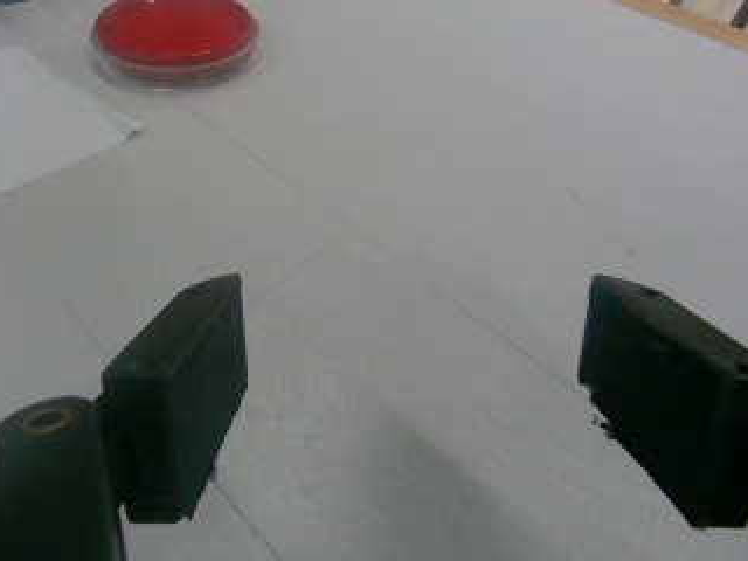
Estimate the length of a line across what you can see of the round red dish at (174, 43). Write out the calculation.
Physical span ≈ 7.3 cm
Edge pixels: (94, 43), (253, 43)
Span in pixels = 253 − 94 = 159 px
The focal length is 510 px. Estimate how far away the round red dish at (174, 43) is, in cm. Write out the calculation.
Depth = focal length × physical span ÷ span in pixels = 510 × 7.3 ÷ 159 = 23.4 cm
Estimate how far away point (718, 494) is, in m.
0.069
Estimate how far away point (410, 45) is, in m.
0.289
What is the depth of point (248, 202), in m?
0.197
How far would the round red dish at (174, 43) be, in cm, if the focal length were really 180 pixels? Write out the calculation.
Depth = focal length × physical span ÷ span in pixels = 180 × 7.3 ÷ 159 = 8.3 cm
